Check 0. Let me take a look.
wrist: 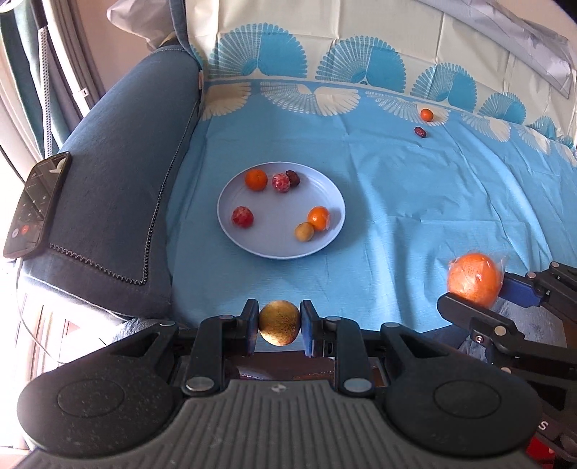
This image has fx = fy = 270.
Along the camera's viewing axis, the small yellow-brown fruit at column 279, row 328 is 132 millimetres out.
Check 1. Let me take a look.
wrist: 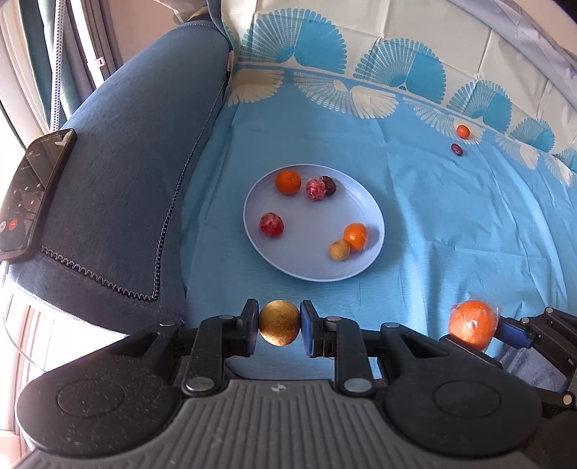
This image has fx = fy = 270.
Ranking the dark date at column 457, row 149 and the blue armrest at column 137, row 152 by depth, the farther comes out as the dark date.
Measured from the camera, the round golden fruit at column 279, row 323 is 132 millimetres away.
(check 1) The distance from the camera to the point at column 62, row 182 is 195 millimetres.
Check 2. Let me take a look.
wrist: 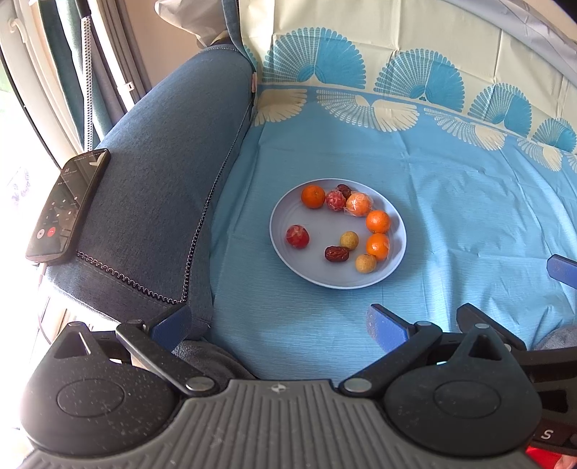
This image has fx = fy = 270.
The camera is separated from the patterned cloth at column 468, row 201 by 422 millimetres.
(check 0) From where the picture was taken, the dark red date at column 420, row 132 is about 559 millimetres away.
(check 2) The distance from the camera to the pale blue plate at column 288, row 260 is 357 millimetres.
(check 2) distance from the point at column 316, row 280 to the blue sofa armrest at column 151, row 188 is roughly 234 millimetres
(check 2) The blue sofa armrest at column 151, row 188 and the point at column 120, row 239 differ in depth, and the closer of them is the point at column 120, row 239.
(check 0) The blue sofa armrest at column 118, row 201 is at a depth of 290 millimetres.
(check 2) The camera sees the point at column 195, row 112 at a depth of 379 millimetres.
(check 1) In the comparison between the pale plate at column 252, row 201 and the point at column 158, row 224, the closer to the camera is the point at column 158, row 224.
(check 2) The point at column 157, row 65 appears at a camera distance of 773 millimetres.
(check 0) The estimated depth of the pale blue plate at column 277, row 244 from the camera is 395 millimetres.
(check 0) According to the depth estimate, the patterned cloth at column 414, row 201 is 451 millimetres from the camera.
